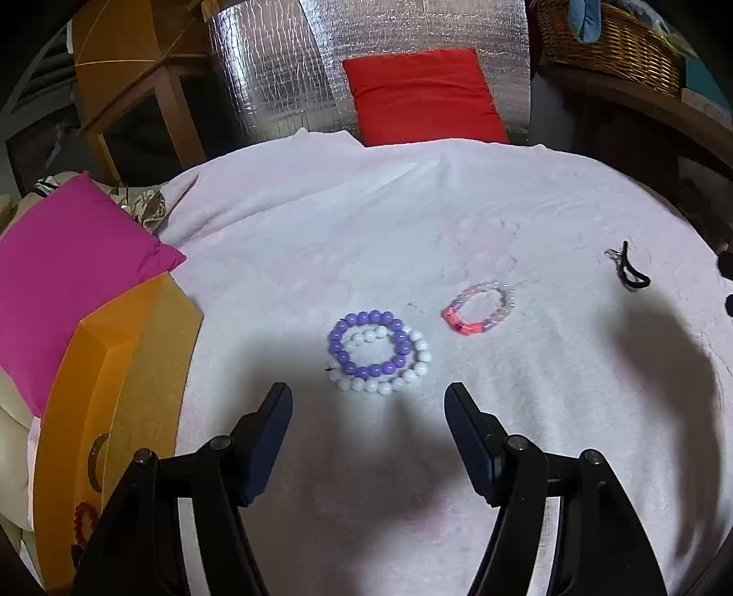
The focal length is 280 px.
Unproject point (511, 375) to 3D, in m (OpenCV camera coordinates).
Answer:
(0.094, 0.039, 0.161)

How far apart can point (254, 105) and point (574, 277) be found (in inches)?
38.31

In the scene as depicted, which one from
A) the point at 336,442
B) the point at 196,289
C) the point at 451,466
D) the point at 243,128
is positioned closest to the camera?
the point at 451,466

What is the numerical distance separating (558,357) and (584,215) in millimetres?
242

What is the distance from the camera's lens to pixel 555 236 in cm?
24.2

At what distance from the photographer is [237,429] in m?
0.082

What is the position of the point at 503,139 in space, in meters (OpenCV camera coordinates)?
(0.369, -0.473, 0.584)

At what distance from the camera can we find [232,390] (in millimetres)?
191

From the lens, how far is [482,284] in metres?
0.216

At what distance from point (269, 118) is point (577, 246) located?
93.0 cm

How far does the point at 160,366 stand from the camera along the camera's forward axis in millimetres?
171

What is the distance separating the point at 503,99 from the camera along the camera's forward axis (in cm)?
63.0

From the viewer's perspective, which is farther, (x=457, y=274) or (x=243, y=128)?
(x=243, y=128)

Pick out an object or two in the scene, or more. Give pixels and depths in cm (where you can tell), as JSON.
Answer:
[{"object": "purple bead bracelet", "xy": [369, 342]}, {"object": "orange box", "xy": [92, 375]}, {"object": "pink-white towel", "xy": [458, 206], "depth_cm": 30.3}, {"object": "white bead bracelet", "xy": [390, 375]}]

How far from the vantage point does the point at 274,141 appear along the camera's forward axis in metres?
0.490

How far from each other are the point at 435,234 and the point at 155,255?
407 mm

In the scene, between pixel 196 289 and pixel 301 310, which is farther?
pixel 196 289

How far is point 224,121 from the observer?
0.681m
